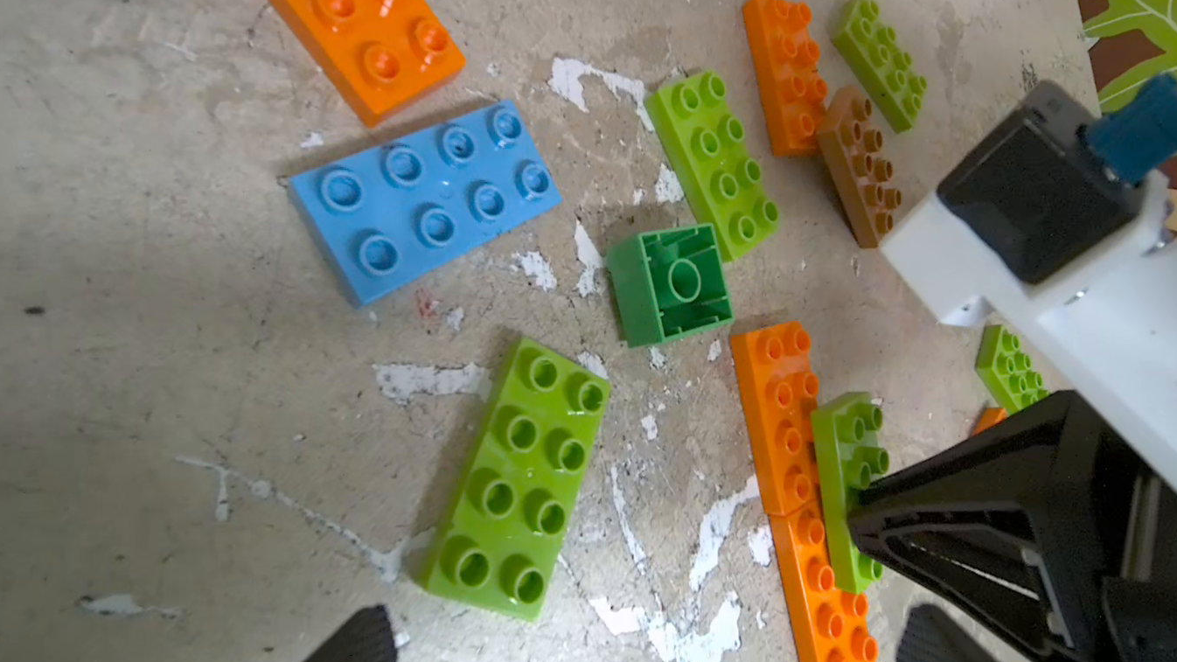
### The blue brick at (428, 201) — how long is it?
0.062 m

### what is distance of the blue brick at (428, 201) to the camera
0.152 m

### Can you see whether the brown brick at (856, 166) or the dk-green square at (672, 289) is farther from the camera?
the brown brick

